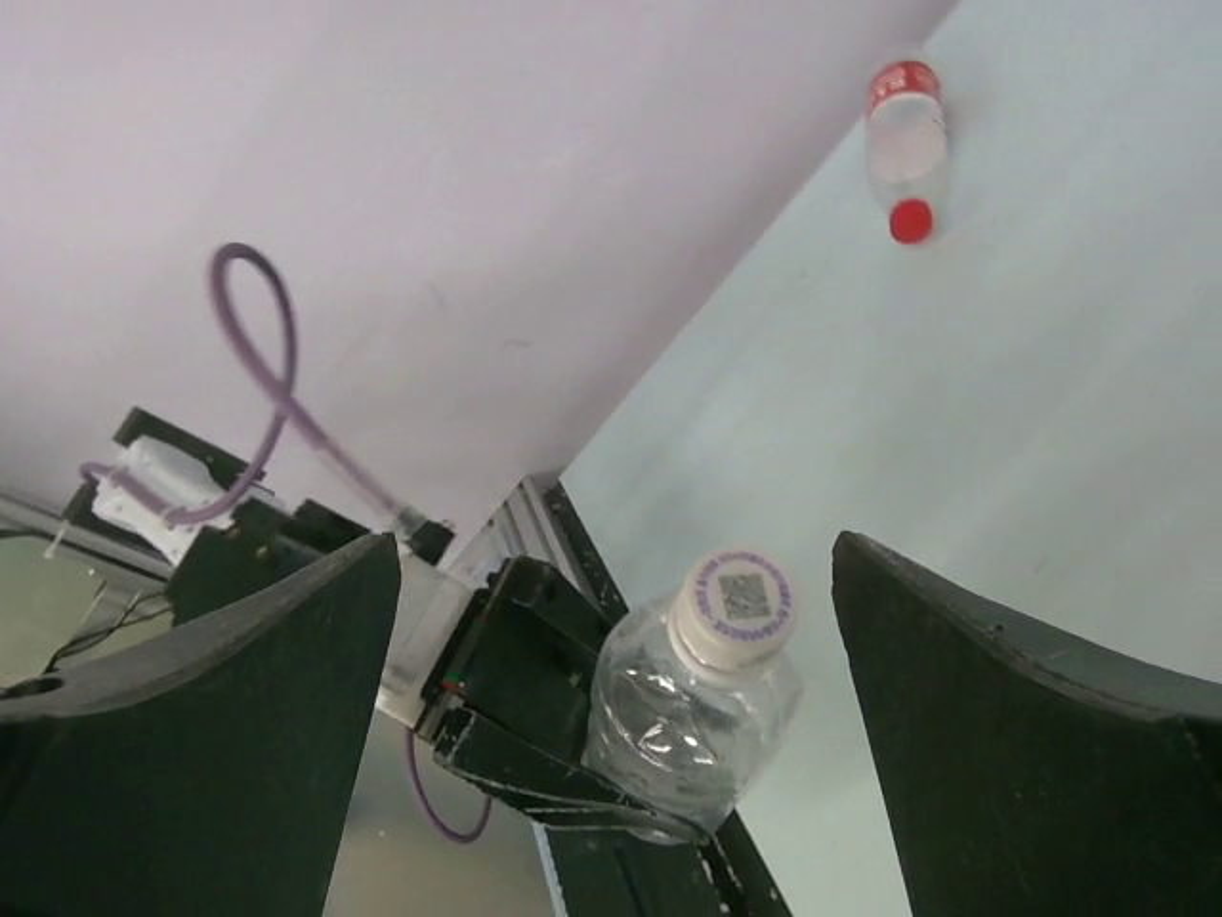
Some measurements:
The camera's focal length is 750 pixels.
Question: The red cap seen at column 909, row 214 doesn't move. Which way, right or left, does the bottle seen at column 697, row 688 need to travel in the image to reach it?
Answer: right

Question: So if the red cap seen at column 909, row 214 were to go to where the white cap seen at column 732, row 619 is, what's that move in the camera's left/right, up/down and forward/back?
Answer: 198 mm to the left, 233 mm down, 388 mm back

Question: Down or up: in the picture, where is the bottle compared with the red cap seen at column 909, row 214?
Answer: down

